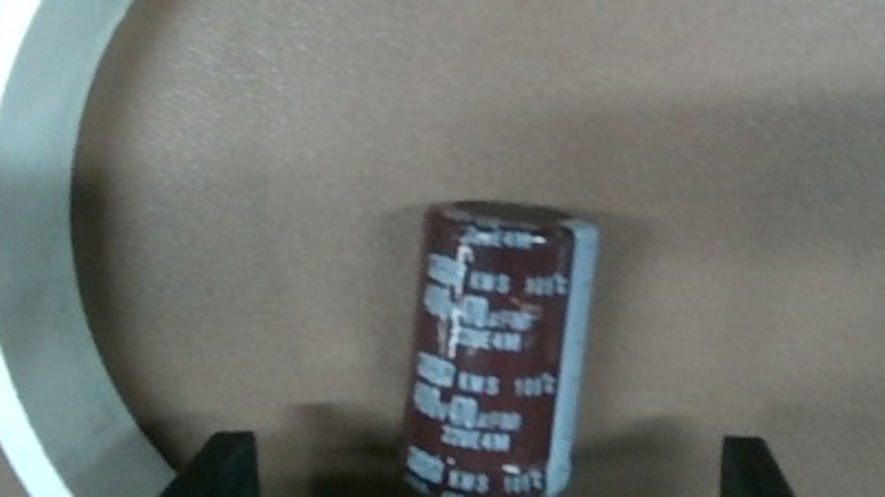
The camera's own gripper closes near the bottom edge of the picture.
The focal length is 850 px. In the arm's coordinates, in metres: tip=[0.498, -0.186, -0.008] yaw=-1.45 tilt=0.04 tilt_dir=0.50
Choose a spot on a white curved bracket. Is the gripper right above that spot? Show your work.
White curved bracket: at (31, 224)
Spot straight below the gripper: (488, 487)
Gap right in the image ≈ -0.079 m
Gap up in the image ≈ 0.055 m
Image right, in the arm's axes = (cos(yaw), sin(yaw)) = (cos(-1.45), sin(-1.45)) = (0.121, -0.993)
Image up, in the arm's axes = (-sin(yaw), cos(yaw)) = (0.993, 0.121)
Move = gap right * image right + gap up * image up = -0.079 * (0.121, -0.993) + 0.055 * (0.993, 0.121) = (0.045, 0.085) m
Target = tip + move = (0.498, -0.186) + (0.045, 0.085) = (0.543, -0.101) m
Distance to move = sqrt(0.045^2 + 0.085^2) = 0.096 m
Lined up (within 0.02 m)? 0.096 >= 0.02, so no
